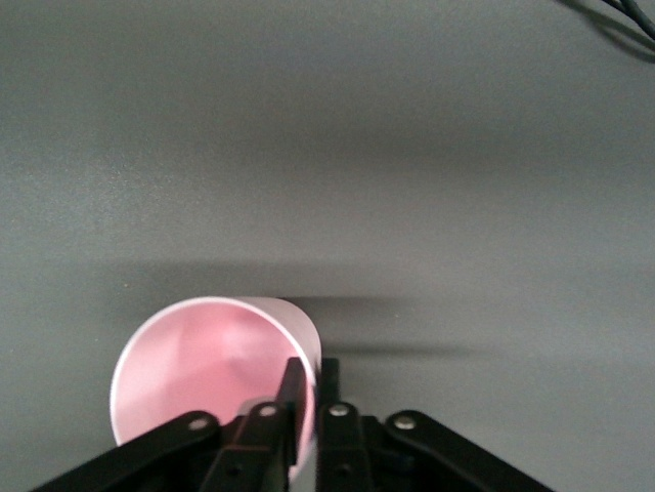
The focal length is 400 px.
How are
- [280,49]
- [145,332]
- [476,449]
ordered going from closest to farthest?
[476,449], [145,332], [280,49]

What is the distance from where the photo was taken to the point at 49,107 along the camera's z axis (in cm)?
21.7

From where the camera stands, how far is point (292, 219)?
8.57 inches

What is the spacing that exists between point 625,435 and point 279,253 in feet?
0.72

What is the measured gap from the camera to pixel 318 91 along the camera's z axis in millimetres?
215

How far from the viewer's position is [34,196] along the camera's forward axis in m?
0.22

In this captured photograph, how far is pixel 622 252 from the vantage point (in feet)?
0.71

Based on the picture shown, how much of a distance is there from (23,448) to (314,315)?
18.5 cm

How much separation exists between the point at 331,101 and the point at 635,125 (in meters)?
0.17

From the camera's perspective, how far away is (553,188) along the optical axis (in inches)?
8.45

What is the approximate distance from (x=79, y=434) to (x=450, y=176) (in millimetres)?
255

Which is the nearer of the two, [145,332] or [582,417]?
[145,332]

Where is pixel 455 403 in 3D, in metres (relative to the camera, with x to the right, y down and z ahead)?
(0.070, 0.087, 0.221)

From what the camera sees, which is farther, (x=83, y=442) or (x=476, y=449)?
(x=83, y=442)

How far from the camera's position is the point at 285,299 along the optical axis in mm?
220

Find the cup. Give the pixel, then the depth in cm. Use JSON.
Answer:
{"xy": [205, 359], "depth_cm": 20.1}

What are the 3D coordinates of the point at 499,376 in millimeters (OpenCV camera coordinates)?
(95, 72, 220)

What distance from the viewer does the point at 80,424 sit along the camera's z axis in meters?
0.23
